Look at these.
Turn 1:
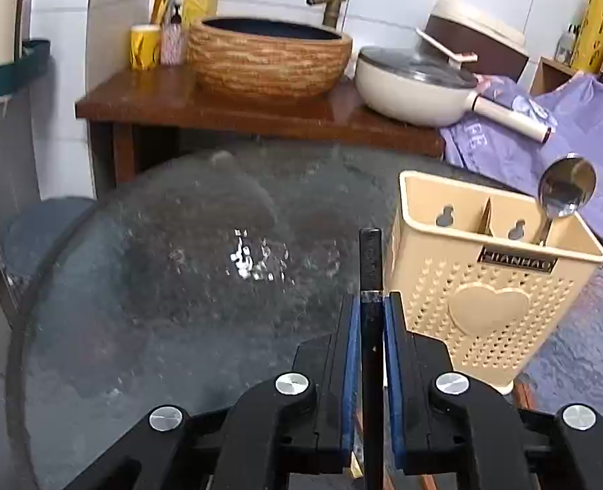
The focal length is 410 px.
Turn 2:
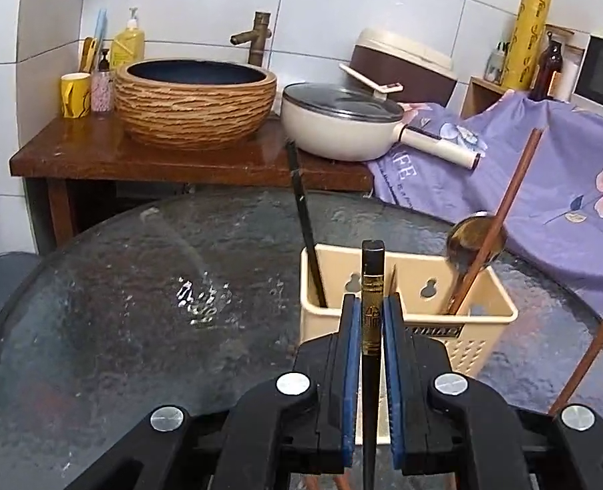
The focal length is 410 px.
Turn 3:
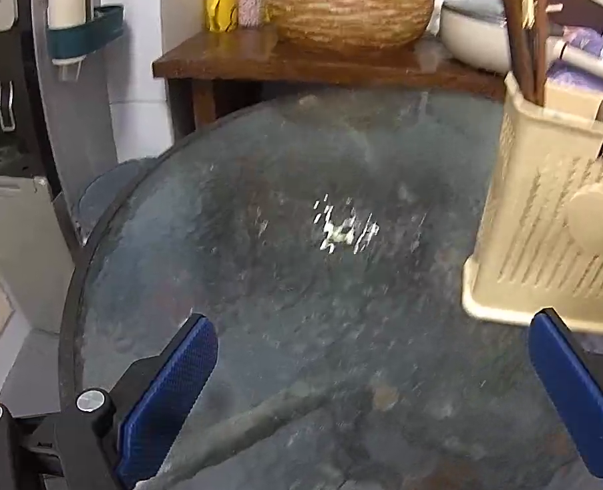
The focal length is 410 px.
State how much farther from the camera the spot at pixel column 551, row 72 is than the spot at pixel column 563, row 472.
I'd say 52.0 cm.

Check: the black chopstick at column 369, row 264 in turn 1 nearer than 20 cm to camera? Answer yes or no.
yes

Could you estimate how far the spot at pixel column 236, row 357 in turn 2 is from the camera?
Its depth is about 40.0 cm.

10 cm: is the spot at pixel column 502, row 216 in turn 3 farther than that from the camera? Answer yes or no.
yes

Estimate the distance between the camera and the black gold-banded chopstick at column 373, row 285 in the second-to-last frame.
I'd say 12.3 cm.

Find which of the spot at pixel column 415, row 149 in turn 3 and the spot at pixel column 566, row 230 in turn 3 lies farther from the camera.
The spot at pixel column 415, row 149 in turn 3 is more distant.

